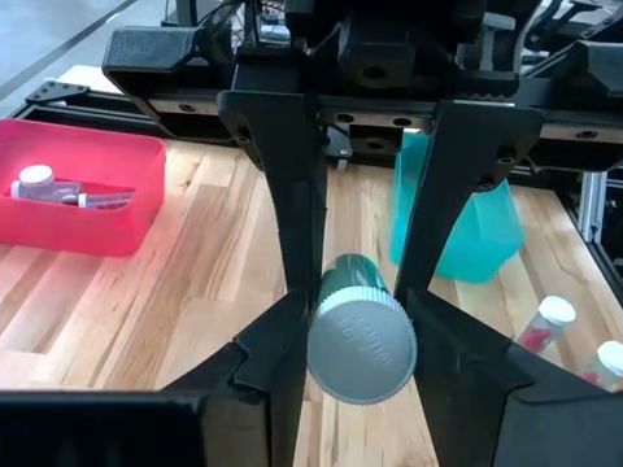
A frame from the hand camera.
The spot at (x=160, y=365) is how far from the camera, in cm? about 34.5 cm
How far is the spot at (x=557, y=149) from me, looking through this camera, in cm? about 15.0 cm
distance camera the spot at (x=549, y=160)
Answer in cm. about 15.5 cm
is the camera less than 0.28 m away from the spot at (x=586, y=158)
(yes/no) yes
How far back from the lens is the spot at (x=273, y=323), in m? about 0.082 m
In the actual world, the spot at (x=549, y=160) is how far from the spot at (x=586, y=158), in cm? about 1.2 cm
